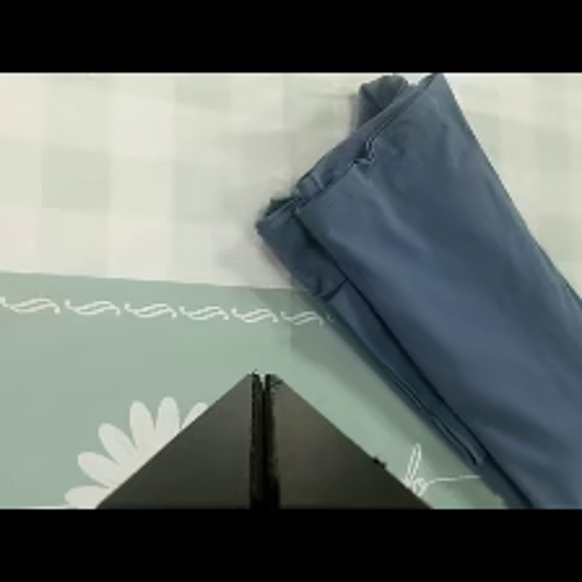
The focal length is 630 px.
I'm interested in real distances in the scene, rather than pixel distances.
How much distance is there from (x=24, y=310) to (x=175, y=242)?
0.10 m

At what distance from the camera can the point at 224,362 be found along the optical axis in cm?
39.7

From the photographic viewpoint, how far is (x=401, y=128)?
0.42 metres

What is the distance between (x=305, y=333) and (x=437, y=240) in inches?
4.34

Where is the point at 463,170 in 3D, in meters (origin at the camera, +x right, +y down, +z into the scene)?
(0.129, -0.088, 0.419)

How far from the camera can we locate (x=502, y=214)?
42.8 cm

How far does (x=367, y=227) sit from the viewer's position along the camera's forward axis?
40.8 centimetres

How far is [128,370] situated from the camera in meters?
0.37

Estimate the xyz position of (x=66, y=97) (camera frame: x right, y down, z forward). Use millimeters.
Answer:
(-123, -123, 375)

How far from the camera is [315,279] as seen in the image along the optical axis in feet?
1.38

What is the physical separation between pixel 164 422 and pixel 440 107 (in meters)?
0.27

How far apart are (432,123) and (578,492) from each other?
0.28m

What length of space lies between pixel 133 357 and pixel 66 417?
0.167ft

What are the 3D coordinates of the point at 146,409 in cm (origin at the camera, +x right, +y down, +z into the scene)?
(-7.4, 6.5, 37.4)

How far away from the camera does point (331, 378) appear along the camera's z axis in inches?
16.84

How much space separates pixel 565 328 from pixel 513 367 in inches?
1.85

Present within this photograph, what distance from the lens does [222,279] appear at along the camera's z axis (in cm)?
40.3

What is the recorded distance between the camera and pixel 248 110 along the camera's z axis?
42.3 centimetres
